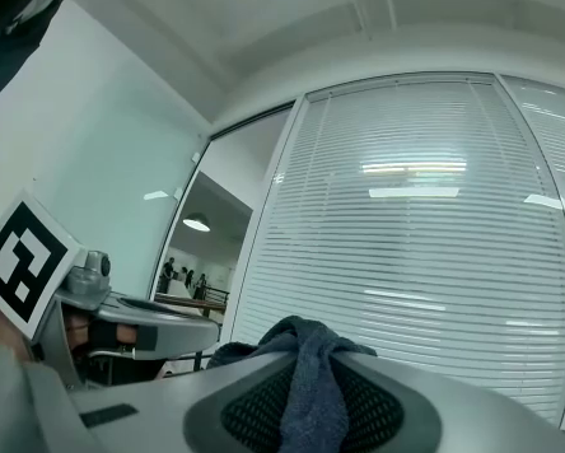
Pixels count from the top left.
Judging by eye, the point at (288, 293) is sixty-one centimetres from the camera.
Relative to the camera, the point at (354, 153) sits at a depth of seventy-four centimetres.
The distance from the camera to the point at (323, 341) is ten centimetres.
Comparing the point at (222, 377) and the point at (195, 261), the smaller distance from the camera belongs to the point at (222, 377).
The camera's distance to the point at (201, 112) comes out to one hundred seventy-seven centimetres.
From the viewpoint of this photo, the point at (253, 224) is eighty-five centimetres away.
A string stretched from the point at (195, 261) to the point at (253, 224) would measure two hundred twenty-one centimetres.
